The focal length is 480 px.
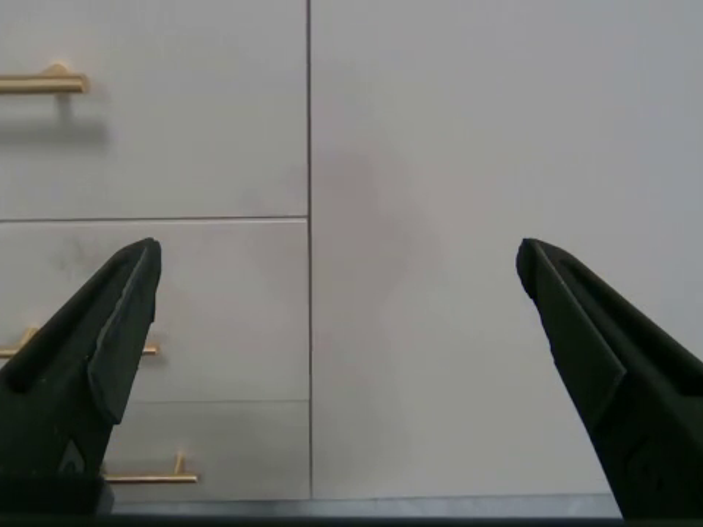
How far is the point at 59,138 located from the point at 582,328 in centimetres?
33.5

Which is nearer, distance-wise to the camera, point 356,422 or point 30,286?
point 30,286

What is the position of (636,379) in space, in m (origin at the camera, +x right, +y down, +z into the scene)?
(0.047, 0.019, 0.084)

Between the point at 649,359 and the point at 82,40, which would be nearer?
the point at 649,359

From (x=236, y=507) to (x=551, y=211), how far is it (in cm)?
57.7

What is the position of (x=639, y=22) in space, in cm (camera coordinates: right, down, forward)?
(17.5, -14.8, 30.8)

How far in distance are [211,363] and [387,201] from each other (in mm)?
244

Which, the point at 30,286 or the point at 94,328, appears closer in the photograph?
the point at 94,328

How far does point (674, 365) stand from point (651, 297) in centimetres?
44.2

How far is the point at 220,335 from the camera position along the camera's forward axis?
1.451ft

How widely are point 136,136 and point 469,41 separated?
22.5 cm

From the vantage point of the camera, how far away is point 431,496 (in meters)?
0.710

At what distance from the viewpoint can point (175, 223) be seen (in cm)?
35.9

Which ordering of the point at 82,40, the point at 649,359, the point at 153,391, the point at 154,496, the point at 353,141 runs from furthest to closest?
the point at 154,496, the point at 153,391, the point at 353,141, the point at 82,40, the point at 649,359

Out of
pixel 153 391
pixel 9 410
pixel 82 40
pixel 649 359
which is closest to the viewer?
pixel 9 410

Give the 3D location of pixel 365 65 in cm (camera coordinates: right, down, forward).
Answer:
(0.8, -12.6, 30.3)

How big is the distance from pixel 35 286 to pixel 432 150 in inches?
13.53

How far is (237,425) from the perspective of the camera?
54.3 cm

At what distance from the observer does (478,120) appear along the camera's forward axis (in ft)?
1.105

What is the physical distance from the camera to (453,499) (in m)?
0.706

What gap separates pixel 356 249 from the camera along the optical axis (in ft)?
1.297

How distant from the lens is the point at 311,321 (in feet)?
1.461

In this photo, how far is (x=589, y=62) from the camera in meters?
0.321
